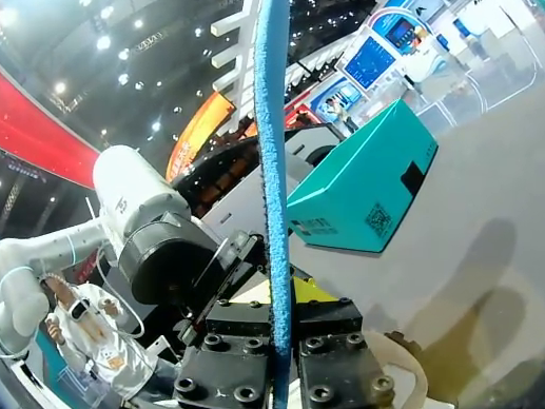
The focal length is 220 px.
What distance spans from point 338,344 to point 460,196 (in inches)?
11.94

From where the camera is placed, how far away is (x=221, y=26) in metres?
4.303

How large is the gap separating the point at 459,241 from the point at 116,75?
614.7 centimetres

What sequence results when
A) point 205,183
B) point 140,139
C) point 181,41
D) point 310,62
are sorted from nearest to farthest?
point 205,183 → point 181,41 → point 140,139 → point 310,62

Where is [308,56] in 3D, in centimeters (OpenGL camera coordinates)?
(122.1, 531.0, -669.1)

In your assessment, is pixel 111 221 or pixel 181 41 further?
pixel 181 41

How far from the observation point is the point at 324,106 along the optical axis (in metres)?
6.780

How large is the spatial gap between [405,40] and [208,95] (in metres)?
6.043

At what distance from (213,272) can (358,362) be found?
0.154m

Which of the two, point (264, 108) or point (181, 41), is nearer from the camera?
point (264, 108)

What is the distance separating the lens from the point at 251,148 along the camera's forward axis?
2.690 meters

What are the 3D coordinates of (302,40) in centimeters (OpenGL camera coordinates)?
(93.9, 563.8, -615.5)

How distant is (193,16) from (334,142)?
4702 millimetres

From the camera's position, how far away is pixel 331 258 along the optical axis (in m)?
0.460

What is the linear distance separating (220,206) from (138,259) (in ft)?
8.026

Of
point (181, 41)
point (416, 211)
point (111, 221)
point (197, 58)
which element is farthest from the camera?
point (197, 58)

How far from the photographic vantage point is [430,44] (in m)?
3.393

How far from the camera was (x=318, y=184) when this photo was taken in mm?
709

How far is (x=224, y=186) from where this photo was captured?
2.765 m

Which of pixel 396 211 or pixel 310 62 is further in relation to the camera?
pixel 310 62

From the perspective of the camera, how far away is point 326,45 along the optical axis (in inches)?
255.82

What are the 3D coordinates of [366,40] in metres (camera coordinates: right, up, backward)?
(2.699, 4.835, -4.856)

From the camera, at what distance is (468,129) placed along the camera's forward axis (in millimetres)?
305
